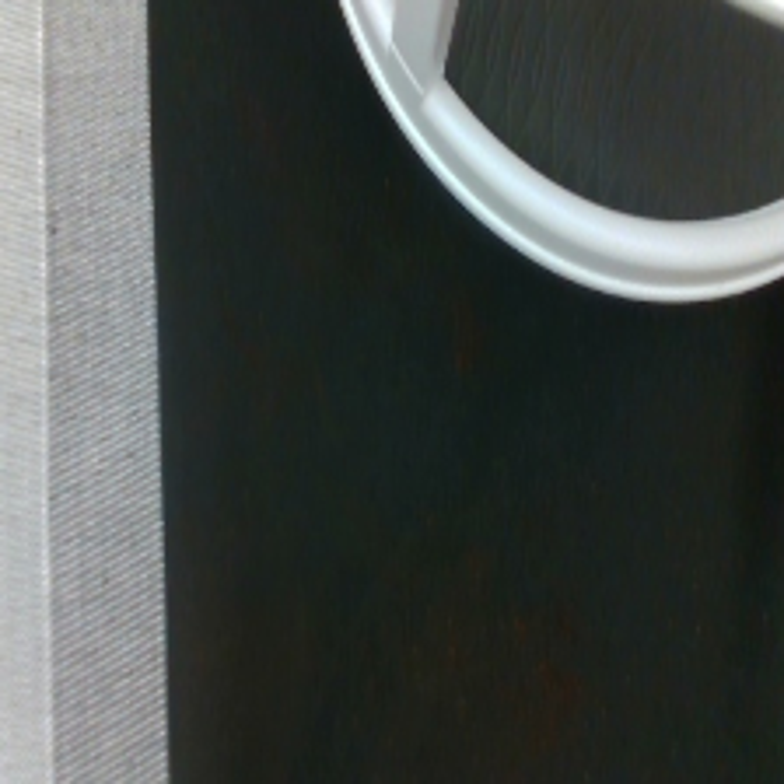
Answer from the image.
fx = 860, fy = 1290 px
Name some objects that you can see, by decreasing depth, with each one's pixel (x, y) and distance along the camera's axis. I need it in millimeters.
- white plastic ring: [404, 43]; 329 mm
- gray woven fabric: [82, 572]; 327 mm

